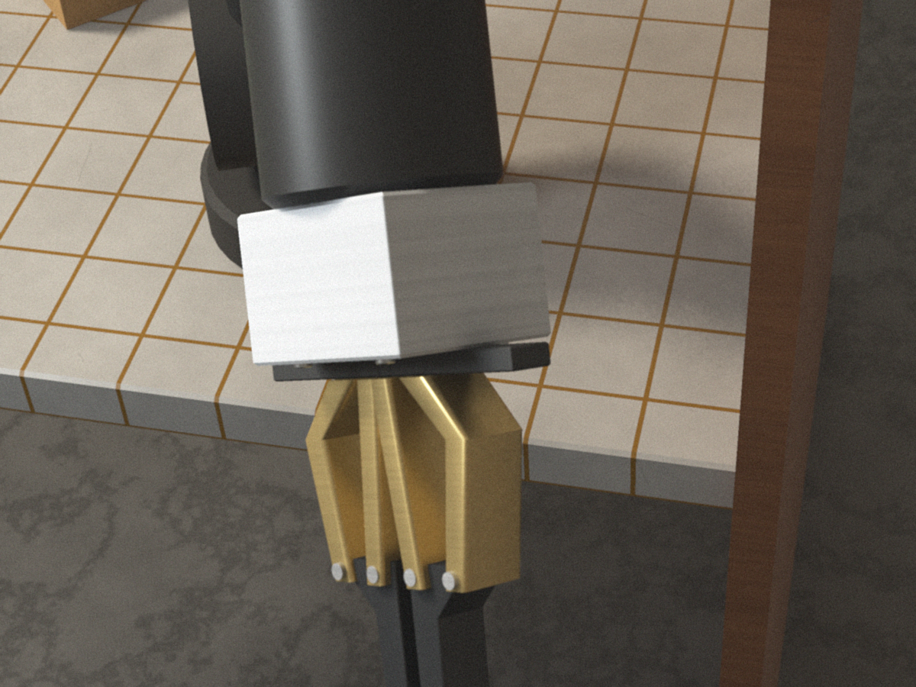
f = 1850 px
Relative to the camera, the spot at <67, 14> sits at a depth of 1.06 m.
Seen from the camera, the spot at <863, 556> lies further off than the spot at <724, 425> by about 1.06 m.
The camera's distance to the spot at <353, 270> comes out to 0.45 m.
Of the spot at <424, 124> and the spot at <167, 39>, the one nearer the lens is the spot at <424, 124>.
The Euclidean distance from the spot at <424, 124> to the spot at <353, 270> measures 0.04 m.
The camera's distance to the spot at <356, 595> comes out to 1.88 m.
